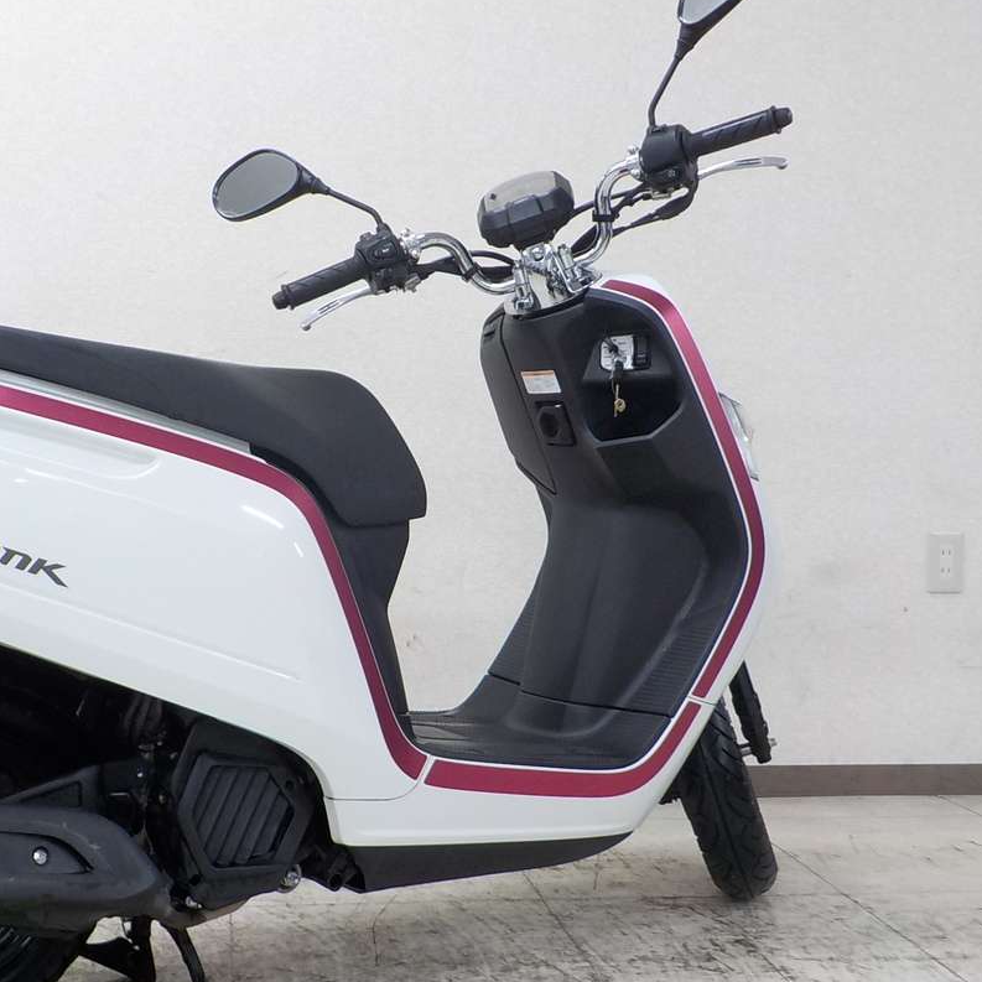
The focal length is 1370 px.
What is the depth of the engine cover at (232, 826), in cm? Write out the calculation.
Edge pixels: (213, 720), (213, 911)
Actual span ≈ 21.7 cm
Span in pixels = 911 - 720 = 191 px
Depth = focal length · actual span / span in pixels = 1370 · 21.7 / 191 = 155.6 cm
